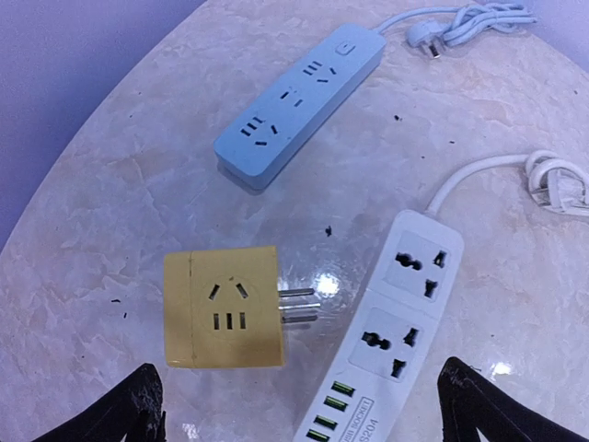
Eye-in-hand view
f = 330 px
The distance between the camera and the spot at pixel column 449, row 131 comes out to 244 millimetres.
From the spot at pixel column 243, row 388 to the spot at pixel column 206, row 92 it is 235 millimetres.
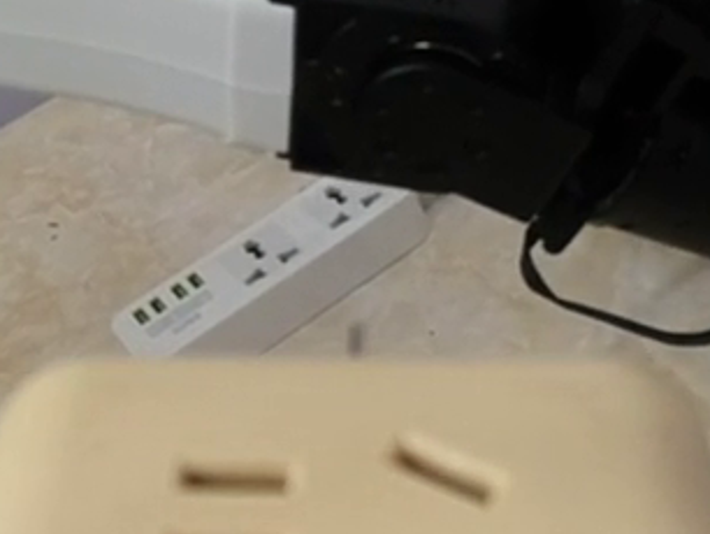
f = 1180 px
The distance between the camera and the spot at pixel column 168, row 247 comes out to 642 millimetres.
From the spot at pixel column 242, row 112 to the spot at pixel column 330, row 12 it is 40 millimetres.
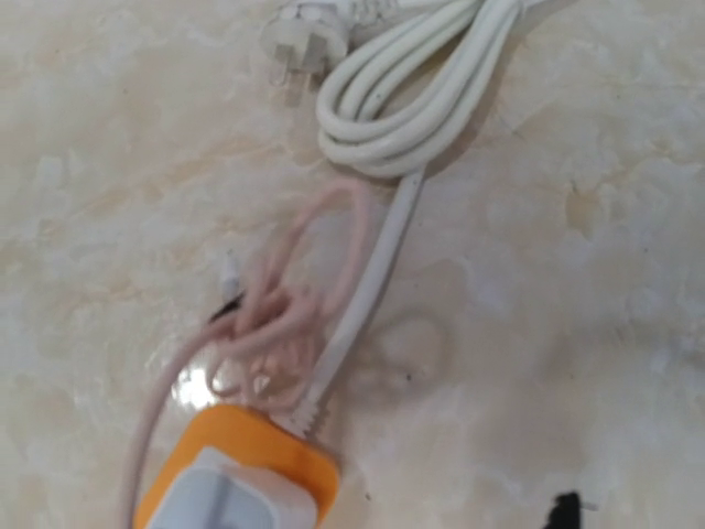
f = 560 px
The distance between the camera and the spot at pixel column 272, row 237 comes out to 210 millimetres.
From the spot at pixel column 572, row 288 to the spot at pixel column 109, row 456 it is 181 millimetres.
